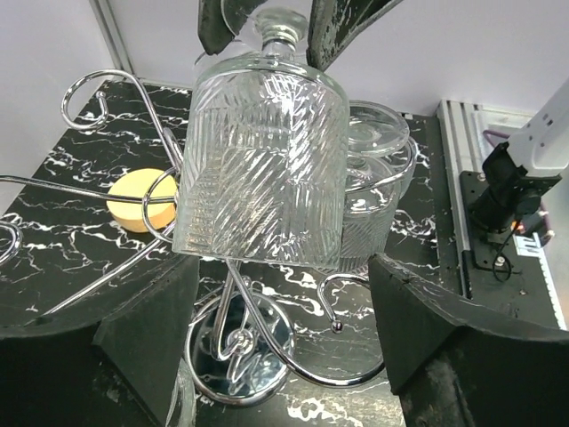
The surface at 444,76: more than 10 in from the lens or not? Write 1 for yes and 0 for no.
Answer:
1
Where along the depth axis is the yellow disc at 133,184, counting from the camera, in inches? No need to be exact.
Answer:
About 22 in
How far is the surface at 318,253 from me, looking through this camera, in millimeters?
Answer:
About 121 mm
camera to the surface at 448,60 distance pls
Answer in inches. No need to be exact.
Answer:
About 27 in
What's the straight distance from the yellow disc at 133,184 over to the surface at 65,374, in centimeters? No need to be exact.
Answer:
About 54 cm
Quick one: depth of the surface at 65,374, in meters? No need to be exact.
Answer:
About 0.06 m
